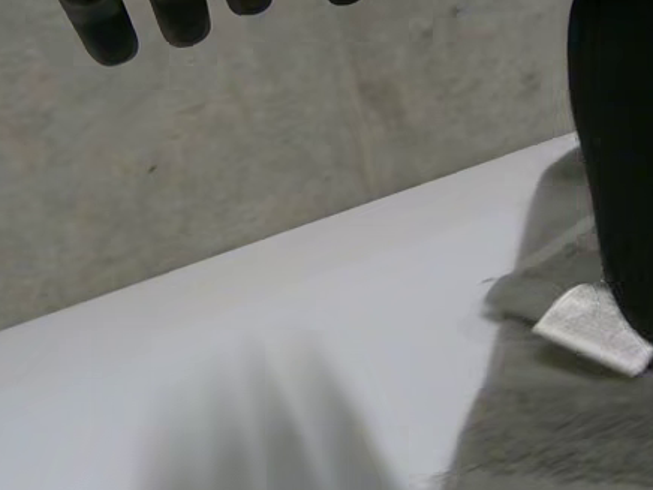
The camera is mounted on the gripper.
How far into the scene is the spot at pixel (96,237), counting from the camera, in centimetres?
56.4 cm

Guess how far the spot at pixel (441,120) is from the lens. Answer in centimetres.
63.0 cm

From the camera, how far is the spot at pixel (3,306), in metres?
0.556 m

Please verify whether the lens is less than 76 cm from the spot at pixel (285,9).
yes

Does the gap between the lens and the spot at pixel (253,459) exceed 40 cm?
no

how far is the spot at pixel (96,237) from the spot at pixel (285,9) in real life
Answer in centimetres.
28.1 cm

